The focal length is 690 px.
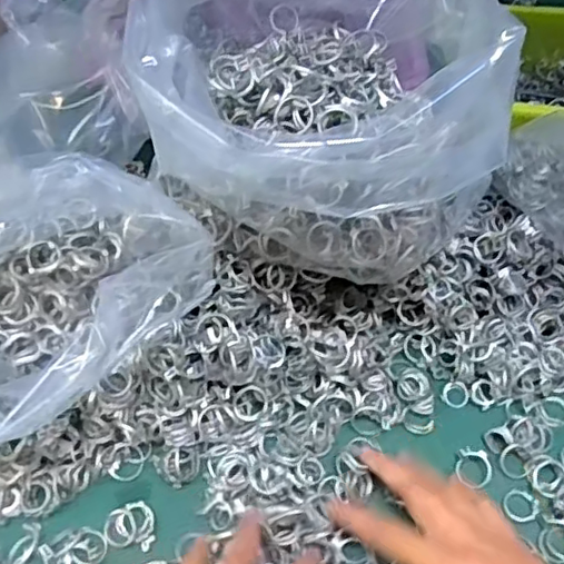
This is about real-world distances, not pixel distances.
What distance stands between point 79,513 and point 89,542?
0.79 inches

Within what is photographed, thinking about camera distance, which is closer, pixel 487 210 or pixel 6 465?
pixel 6 465

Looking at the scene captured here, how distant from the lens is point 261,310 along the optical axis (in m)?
0.45

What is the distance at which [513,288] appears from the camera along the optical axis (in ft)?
1.55

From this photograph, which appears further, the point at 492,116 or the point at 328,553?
the point at 328,553

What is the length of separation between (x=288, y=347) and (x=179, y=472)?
3.99 inches

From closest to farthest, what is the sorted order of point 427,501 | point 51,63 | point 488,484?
1. point 427,501
2. point 488,484
3. point 51,63

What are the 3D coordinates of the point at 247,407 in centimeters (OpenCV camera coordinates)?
(-2.2, 8.1, 44.8)

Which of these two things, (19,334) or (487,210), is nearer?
(19,334)

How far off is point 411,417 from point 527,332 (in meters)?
0.10

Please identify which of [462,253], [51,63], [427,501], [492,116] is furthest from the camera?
[51,63]

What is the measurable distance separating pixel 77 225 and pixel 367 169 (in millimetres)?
173

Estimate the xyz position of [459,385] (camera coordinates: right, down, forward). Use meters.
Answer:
(0.121, 0.070, 0.468)

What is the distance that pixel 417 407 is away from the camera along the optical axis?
0.46 m

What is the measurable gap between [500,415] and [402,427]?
69 millimetres

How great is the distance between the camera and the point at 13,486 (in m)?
0.40

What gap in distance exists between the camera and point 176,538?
401 millimetres

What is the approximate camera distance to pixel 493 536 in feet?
1.19

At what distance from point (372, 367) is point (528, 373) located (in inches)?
4.30

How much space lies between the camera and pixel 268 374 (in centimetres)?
43.9

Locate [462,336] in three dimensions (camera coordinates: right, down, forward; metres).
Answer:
(0.124, 0.038, 0.474)

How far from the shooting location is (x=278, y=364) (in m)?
0.43

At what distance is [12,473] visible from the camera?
402 millimetres
